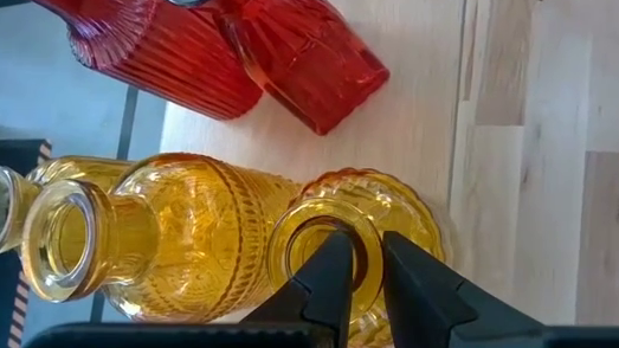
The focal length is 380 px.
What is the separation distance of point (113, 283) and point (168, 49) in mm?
107

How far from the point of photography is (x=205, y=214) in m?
0.133

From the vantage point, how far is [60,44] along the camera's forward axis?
2.250 m

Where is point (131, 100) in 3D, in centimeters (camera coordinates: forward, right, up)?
(190.4, -84.8, 35.4)

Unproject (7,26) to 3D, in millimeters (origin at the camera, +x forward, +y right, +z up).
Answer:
(2528, -1875, 917)

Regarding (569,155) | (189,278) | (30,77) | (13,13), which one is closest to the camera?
(189,278)

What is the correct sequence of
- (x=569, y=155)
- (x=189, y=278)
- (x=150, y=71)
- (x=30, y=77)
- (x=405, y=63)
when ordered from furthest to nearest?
(x=30, y=77), (x=569, y=155), (x=405, y=63), (x=150, y=71), (x=189, y=278)

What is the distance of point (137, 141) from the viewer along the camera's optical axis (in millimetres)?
1833

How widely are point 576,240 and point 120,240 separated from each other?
30.3 cm

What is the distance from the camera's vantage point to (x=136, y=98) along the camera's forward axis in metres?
1.887

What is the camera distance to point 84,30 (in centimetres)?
16.9

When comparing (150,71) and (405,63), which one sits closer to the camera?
(150,71)

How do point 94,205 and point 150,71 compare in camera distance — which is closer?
point 94,205

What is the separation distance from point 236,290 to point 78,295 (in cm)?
4.7

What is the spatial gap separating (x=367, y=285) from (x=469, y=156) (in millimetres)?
249

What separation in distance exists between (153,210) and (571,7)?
1.137ft

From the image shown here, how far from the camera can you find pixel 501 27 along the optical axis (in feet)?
1.053

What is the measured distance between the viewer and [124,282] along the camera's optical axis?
12.1 cm

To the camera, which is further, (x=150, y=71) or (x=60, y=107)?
(x=60, y=107)

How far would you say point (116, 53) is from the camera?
0.171 meters

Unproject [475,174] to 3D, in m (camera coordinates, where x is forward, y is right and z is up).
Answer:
(0.313, 0.140, 0.000)

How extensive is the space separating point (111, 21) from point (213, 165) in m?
0.077

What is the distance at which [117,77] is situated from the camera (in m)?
0.186
